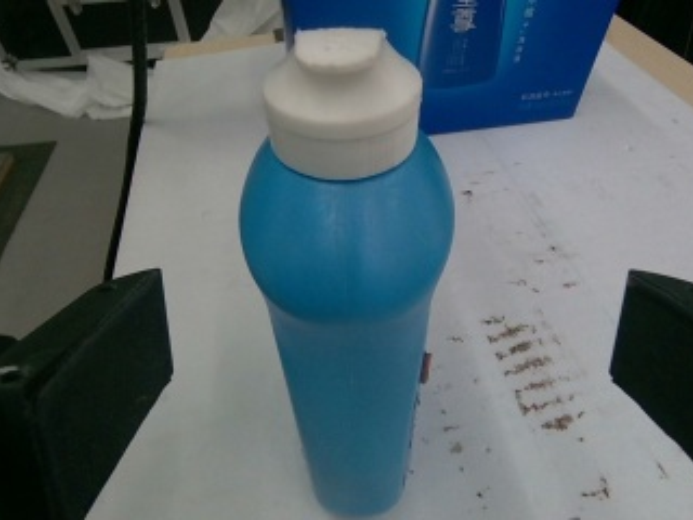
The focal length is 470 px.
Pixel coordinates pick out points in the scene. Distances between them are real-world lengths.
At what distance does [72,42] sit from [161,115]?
1.60m

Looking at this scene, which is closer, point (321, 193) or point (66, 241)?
point (321, 193)

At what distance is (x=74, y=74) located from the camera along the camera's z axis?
5.711 ft

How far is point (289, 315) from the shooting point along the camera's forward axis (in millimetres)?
105

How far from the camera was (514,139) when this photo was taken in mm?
404

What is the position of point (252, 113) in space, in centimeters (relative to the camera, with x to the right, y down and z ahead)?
(-8.9, -13.9, 44.5)

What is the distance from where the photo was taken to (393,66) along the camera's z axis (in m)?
0.09

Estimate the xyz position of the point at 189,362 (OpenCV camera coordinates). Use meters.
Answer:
(-0.089, 0.058, 0.267)

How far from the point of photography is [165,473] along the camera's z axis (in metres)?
0.23

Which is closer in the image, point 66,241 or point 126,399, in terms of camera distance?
point 126,399

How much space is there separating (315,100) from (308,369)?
0.221 feet

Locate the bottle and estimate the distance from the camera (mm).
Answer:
(354, 282), 97 mm

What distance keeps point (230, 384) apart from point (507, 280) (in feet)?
0.59

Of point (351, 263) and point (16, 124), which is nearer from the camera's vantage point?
point (351, 263)

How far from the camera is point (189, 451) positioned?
23.2 cm

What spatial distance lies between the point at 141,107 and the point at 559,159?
0.37m

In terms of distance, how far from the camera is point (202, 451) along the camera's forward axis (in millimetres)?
232

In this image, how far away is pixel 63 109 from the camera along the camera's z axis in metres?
1.69
